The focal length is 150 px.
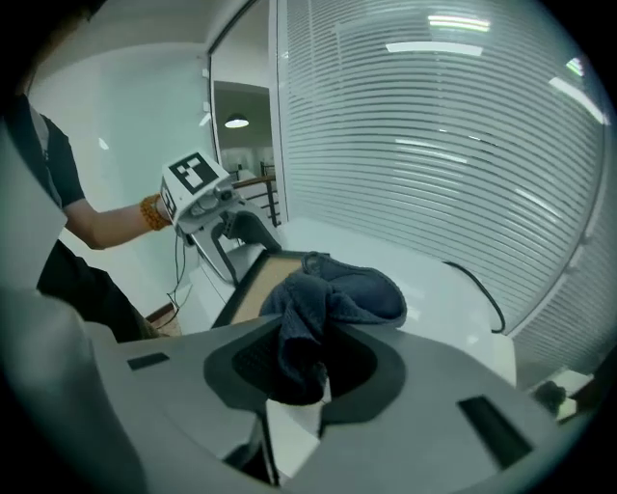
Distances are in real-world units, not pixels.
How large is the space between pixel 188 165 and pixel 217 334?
200 mm

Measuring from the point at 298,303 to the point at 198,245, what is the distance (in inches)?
6.08

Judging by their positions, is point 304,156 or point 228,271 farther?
point 304,156

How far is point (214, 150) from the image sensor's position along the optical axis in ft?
3.191

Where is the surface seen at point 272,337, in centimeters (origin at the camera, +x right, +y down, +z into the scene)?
(-2.3, 5.7, 8.1)

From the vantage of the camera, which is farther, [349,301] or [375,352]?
[349,301]

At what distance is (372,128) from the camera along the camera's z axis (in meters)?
0.322

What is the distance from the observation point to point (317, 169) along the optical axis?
0.485 metres

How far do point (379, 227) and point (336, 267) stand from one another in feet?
1.264

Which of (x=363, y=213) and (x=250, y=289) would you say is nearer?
(x=250, y=289)

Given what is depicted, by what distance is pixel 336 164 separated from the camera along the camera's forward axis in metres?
0.435

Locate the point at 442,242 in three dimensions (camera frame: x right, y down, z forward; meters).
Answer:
(0.362, -0.009, 0.319)

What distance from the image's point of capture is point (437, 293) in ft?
0.627

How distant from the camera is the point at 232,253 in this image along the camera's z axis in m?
0.255

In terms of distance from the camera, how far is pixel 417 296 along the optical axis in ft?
0.627

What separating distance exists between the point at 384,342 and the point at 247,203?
24.9 centimetres

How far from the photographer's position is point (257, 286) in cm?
18.4

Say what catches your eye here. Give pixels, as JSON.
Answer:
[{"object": "cloth", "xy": [337, 295]}]
